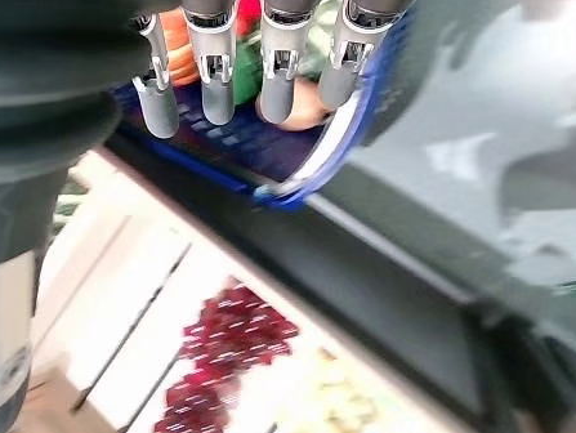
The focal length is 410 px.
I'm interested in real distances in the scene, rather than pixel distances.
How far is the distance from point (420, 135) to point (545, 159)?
0.593ft

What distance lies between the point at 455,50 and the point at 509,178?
0.722 ft

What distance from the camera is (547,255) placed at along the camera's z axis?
2.380 ft

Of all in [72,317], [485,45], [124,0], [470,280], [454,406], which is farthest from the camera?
[470,280]

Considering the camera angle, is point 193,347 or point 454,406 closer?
point 454,406

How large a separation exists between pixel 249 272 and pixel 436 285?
0.497m

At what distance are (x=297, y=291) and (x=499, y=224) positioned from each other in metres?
0.480

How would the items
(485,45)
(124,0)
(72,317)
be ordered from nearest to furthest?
(124,0) < (72,317) < (485,45)

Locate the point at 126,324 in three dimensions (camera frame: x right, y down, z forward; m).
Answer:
(-0.233, 0.157, 0.573)

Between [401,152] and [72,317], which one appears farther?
[401,152]

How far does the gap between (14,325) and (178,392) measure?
535 millimetres

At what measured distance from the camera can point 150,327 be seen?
0.569 metres

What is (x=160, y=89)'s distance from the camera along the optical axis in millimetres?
154

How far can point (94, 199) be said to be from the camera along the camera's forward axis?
1.449ft

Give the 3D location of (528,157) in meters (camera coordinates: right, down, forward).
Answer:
(0.367, -0.090, 0.674)

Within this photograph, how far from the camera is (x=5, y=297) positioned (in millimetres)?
62

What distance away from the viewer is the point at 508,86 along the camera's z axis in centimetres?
64.4

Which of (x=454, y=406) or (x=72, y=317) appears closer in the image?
(x=454, y=406)

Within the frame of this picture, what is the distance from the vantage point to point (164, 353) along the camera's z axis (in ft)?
1.839

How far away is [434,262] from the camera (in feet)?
2.695

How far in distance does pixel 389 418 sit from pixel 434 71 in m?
0.512

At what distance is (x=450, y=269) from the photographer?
81.6cm

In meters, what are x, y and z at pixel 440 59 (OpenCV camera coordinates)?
(0.235, -0.243, 0.667)
